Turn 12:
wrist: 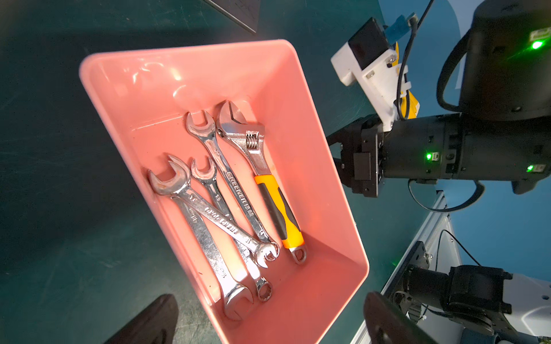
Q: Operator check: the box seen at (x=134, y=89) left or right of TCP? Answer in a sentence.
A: In this image, the box seen at (x=134, y=89) sits on the gripper's left.
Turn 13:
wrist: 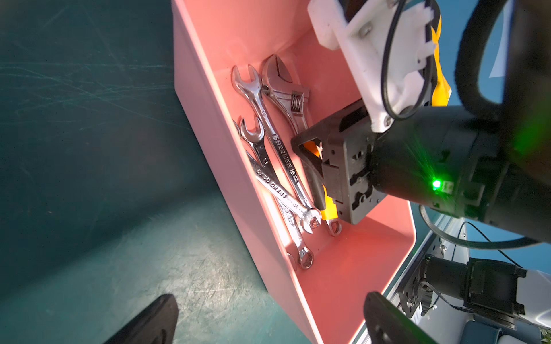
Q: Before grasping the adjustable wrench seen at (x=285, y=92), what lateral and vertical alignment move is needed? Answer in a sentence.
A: In the wrist camera view, aligning the jaws with the adjustable wrench seen at (x=285, y=92) takes a move of 1.3 cm to the right and 7.0 cm up.
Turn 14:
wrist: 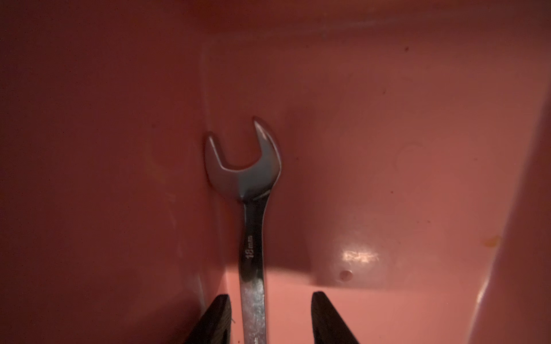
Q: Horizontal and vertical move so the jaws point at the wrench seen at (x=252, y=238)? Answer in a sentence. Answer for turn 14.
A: The end effector points straight at the wrench seen at (x=252, y=238) after shifting 1.1 cm to the left and 1.4 cm up.
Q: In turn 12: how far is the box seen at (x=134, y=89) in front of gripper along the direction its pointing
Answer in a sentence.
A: The approach-axis offset between the TCP and the box seen at (x=134, y=89) is 7.6 cm.
